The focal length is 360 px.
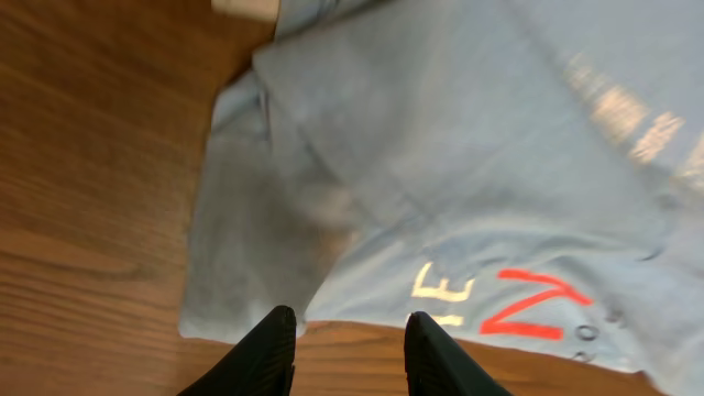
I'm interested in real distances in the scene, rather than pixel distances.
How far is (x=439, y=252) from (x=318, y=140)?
84 millimetres

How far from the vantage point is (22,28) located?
0.118 m

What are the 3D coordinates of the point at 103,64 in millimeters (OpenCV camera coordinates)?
(-88, -48, 126)

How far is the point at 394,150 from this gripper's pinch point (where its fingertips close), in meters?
0.084

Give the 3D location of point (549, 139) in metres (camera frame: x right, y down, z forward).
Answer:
(0.088, -0.027, 0.159)

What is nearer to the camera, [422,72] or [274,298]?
[422,72]

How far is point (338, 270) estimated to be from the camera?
181 mm

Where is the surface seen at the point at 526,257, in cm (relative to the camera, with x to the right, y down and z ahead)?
(9.2, 3.1, 18.9)

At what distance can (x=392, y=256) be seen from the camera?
0.180 metres

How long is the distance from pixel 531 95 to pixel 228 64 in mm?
122

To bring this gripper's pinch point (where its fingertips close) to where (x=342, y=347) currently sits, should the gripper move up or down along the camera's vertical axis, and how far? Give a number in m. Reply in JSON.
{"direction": "down", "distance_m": 0.051}

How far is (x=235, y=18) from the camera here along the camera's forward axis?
0.124 meters

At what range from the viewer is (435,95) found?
0.145m

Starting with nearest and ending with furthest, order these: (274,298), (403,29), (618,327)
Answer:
(403,29) < (274,298) < (618,327)

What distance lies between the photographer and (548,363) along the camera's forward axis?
23.4 centimetres

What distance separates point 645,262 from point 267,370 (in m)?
0.226

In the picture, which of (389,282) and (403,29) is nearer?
(403,29)

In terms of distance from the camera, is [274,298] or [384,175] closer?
[384,175]

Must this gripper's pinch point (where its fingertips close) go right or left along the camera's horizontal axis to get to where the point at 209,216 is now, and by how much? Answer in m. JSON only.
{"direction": "left", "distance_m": 0.063}

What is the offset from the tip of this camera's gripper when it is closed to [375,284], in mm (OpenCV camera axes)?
(13, 11, 91)

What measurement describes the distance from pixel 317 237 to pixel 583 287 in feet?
0.514

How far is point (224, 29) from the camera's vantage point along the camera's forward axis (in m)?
0.125

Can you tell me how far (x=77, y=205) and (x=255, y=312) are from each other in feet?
0.312

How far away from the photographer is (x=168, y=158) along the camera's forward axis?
144mm

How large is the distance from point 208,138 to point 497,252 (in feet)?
0.489

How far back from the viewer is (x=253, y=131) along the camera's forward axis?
0.474ft

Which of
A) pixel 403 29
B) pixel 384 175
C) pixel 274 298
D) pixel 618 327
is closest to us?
pixel 403 29
